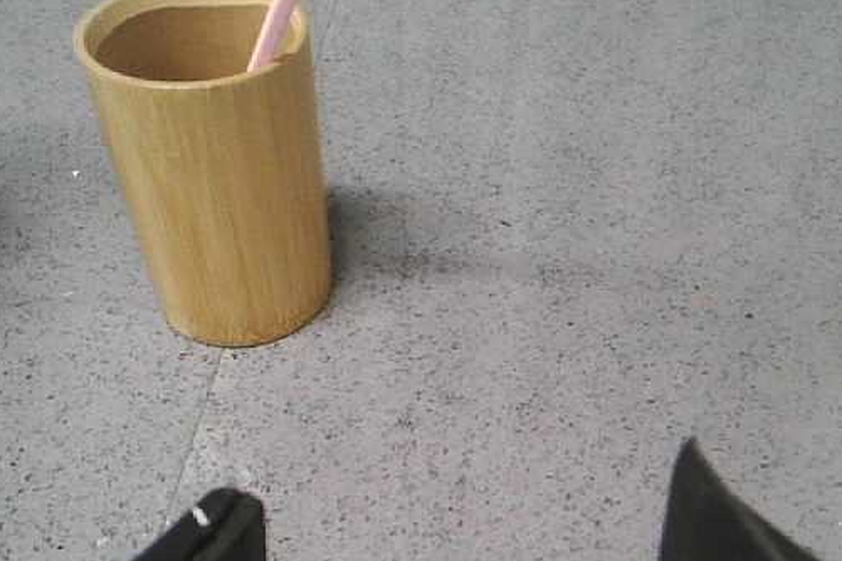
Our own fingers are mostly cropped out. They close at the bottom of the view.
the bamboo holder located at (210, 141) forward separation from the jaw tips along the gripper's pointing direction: 19.4 cm
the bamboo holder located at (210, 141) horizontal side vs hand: left
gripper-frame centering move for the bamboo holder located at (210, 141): left by 8.6 cm, up by 2.6 cm
